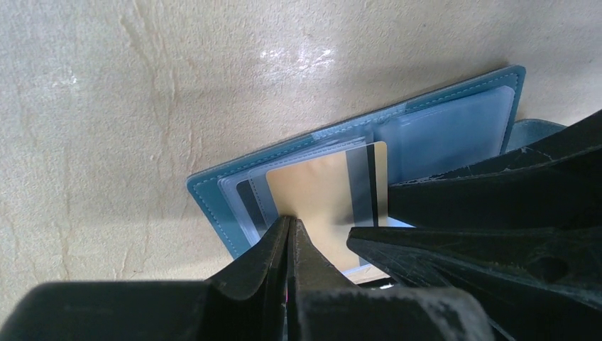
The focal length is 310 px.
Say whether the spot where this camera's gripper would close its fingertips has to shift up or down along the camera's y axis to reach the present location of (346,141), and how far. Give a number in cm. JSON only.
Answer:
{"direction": "up", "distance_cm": 3.8}

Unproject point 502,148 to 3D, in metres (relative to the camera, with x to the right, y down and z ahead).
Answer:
(0.109, -0.014, 0.167)

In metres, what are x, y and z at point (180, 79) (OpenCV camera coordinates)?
(-0.043, -0.032, 0.103)

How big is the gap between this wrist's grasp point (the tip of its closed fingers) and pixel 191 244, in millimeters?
52

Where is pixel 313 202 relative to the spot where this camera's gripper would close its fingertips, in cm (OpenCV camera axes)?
(1.2, -1.0, 0.2)

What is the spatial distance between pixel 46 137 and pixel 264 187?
0.080 m

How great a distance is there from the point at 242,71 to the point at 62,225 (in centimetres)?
10.0

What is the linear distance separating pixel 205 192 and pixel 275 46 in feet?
0.225

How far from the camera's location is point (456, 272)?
10.8 centimetres

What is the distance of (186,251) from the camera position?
157 mm

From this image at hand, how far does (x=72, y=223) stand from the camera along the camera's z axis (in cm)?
12.7

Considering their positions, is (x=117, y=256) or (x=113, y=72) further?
(x=117, y=256)

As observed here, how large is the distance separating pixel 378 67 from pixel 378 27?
16mm

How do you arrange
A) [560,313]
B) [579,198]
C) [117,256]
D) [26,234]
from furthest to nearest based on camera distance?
[117,256] > [26,234] > [579,198] > [560,313]

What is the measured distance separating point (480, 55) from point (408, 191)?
67mm

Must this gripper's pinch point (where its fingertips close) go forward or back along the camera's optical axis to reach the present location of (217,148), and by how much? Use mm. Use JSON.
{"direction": "back", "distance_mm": 24}

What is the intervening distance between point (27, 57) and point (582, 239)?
164 millimetres

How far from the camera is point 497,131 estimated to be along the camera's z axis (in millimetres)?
156

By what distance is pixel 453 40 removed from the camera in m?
0.124

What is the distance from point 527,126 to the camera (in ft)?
0.541

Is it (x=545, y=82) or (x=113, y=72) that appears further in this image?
(x=545, y=82)

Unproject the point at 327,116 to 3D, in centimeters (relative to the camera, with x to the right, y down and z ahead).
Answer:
(0.9, -2.4, 13.0)

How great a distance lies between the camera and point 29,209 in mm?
118

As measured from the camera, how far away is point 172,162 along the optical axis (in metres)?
0.122

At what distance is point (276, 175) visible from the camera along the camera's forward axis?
137 millimetres

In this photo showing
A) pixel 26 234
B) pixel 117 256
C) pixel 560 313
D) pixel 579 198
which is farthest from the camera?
pixel 117 256
